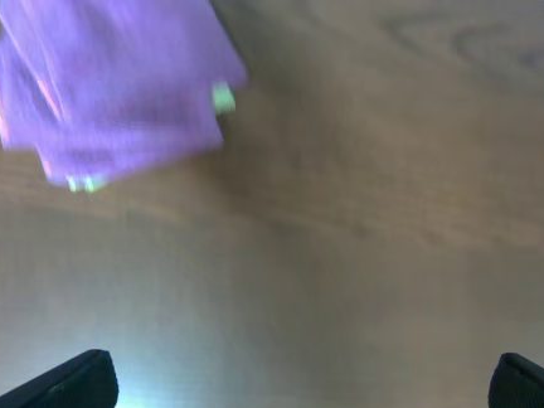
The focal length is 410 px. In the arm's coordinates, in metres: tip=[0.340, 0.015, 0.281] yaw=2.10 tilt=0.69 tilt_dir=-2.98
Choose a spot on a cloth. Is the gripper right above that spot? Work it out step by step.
Cloth: pixel (115, 73)
Going straight down, the gripper lands at: (204, 317)
Error right in the image: about -0.079 m
Error up in the image: about 0.176 m
Image right, in the arm's axes = (cos(yaw), sin(yaw)) = (cos(2.10), sin(2.10)) = (-0.505, 0.863)
Image up, in the arm's axes = (-sin(yaw), cos(yaw)) = (-0.863, -0.505)
Move = error right * image right + error up * image up = -0.079 * (-0.505, 0.863) + 0.176 * (-0.863, -0.505) = (-0.112, -0.157) m
New position = tip + move = (0.340, 0.015) + (-0.112, -0.157) = (0.228, -0.142) m
Length of the move = sqrt((-0.112)^2 + (-0.157)^2) = 0.193 m
Lined up (within 0.02 m)? 0.193 >= 0.02, so no
